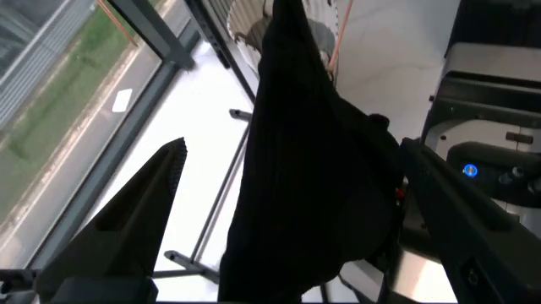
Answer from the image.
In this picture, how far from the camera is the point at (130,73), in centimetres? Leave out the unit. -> 146.1
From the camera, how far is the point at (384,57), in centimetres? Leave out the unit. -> 133.6
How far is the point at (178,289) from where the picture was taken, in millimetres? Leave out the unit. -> 1123
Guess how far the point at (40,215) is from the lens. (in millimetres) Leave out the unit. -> 1279
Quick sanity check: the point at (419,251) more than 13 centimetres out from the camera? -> Yep
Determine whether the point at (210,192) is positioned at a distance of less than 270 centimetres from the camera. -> Yep
